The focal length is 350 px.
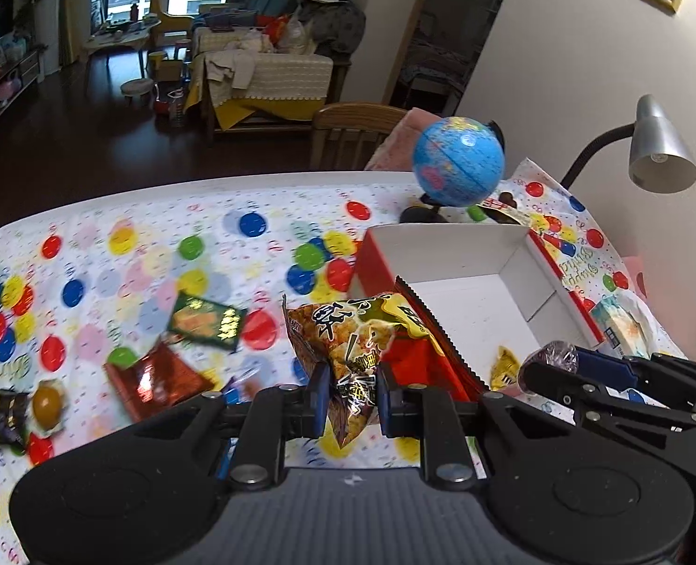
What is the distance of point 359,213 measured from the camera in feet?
1.876

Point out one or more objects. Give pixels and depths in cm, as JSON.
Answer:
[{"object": "crinkled red-and-yellow snack bag", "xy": [360, 345], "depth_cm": 15.2}]

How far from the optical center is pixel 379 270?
363 millimetres

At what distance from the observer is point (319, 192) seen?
0.584 m

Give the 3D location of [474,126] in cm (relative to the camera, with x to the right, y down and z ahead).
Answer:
(17.5, -21.7, 43.0)

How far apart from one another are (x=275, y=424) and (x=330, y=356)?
0.072m

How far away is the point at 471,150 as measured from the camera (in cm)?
42.4

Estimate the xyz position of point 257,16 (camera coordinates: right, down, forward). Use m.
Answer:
(-0.702, -2.052, 2.060)

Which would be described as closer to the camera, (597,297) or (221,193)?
(221,193)

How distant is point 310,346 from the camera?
0.540 feet

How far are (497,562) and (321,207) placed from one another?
55.1 centimetres

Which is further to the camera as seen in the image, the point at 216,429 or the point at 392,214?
the point at 392,214

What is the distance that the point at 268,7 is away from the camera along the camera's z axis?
2406 mm

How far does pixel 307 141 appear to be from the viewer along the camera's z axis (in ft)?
6.836

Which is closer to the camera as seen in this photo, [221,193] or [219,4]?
[221,193]

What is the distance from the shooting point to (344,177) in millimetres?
633

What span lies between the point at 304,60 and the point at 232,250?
1645 millimetres

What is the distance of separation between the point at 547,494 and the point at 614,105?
3.324 ft
